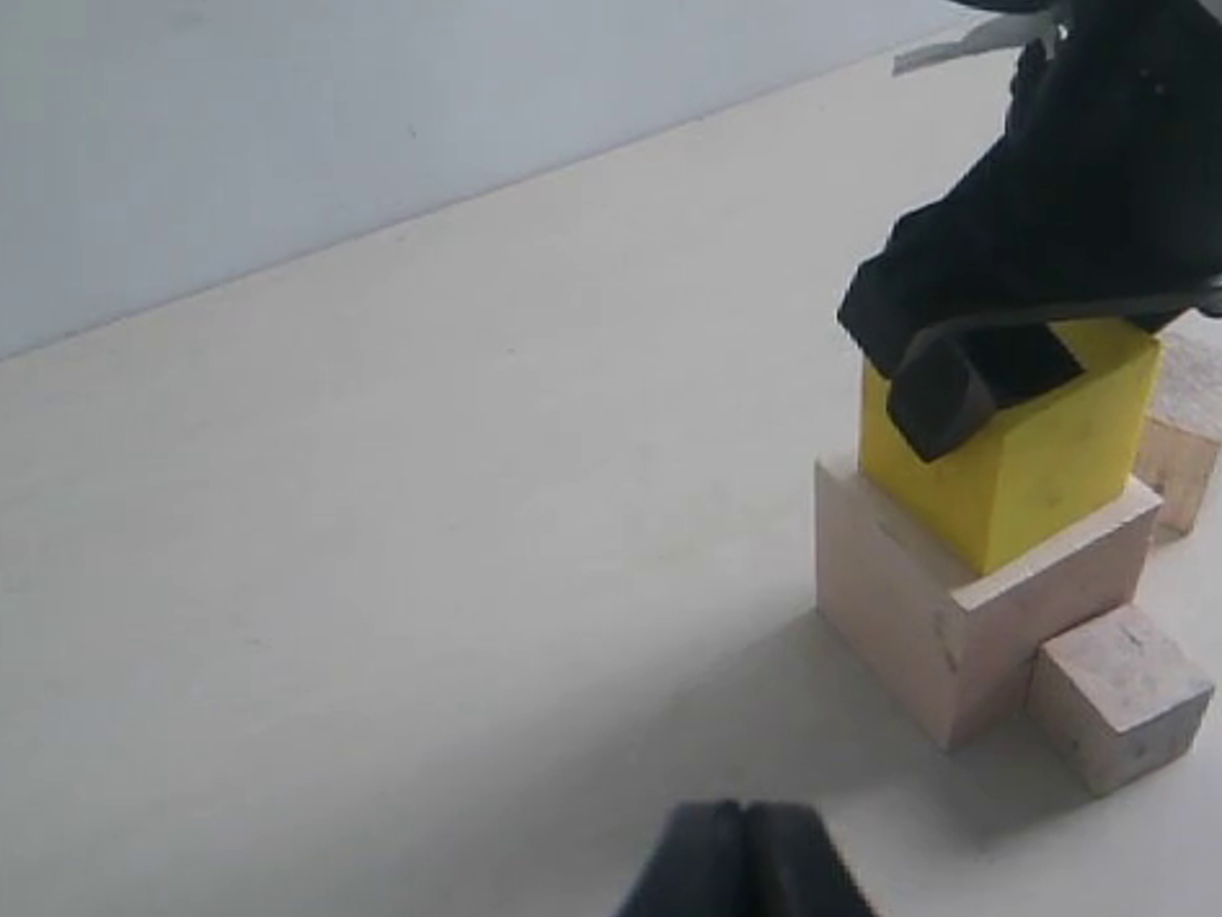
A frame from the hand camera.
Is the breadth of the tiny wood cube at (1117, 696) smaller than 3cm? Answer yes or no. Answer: no
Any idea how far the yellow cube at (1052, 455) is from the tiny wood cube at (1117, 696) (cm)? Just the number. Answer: 9
